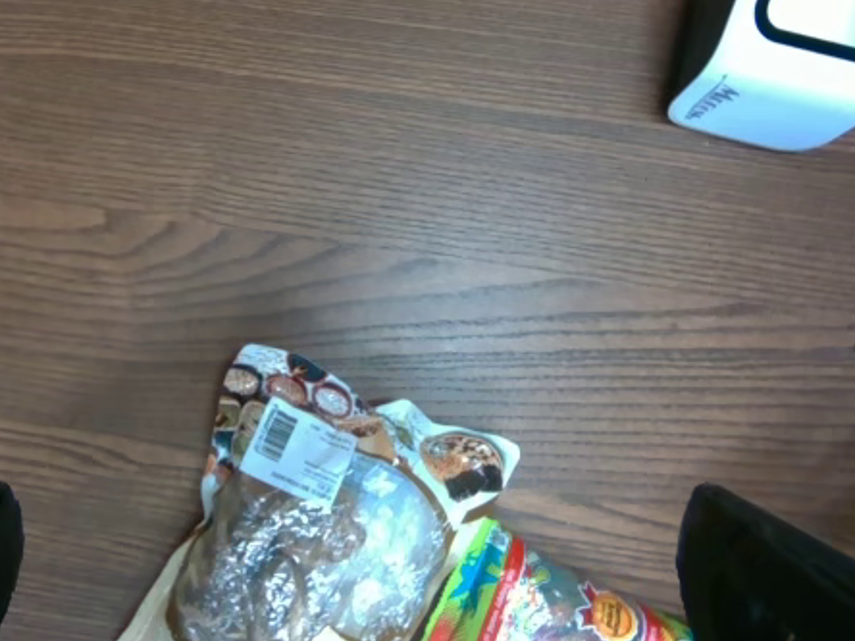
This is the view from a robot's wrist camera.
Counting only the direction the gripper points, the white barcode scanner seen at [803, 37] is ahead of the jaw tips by 0.253 m.
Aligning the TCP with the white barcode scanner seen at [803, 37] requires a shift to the right.
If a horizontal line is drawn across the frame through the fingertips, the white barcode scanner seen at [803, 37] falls above it.
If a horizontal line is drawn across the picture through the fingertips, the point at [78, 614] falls below it.
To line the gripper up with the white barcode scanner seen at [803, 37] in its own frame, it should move 0.222 m to the right and 0.054 m up.
